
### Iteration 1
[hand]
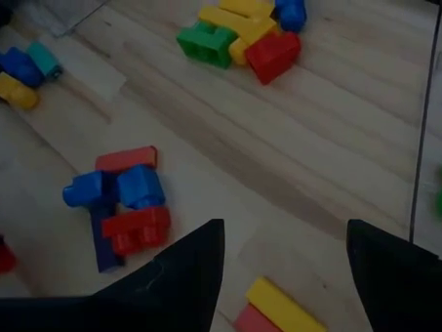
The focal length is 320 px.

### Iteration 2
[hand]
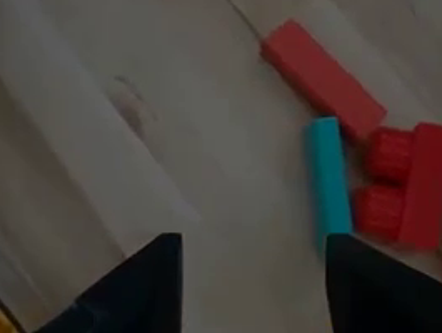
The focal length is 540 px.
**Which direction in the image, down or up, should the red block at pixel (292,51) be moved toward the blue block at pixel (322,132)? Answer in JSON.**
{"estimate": "down"}

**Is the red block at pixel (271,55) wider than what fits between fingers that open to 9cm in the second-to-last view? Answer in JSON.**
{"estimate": false}

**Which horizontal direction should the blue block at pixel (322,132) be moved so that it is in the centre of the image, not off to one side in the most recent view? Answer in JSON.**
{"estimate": "left"}

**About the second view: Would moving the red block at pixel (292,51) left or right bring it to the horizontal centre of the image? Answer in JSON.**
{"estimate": "left"}

